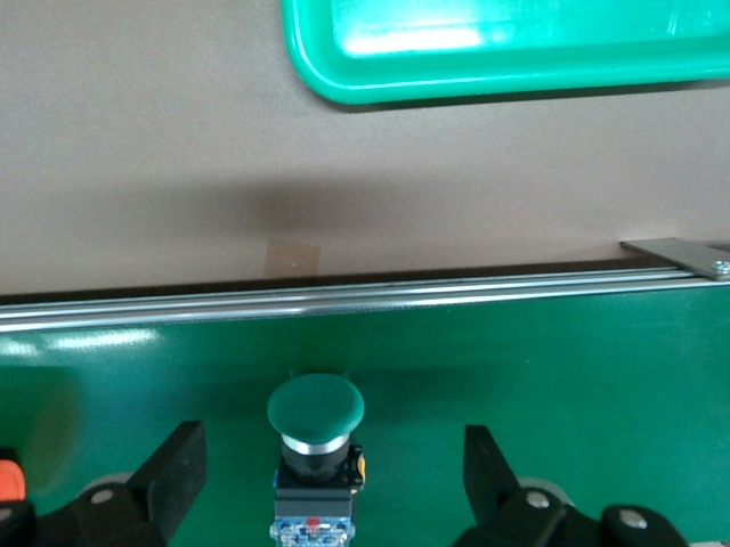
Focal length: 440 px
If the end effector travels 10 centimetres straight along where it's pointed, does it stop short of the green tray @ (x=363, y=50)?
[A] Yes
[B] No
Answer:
[B] No
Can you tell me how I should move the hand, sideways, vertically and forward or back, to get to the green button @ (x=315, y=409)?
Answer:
1.1 centimetres left; 0.1 centimetres up; 2.1 centimetres forward
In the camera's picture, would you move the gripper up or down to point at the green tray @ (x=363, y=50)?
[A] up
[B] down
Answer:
[A] up
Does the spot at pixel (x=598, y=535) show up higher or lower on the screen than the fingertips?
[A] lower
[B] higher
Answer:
[A] lower
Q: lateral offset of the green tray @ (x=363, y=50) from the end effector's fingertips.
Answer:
0.9 centimetres right
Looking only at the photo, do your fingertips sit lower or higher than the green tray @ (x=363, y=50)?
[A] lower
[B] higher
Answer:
[A] lower
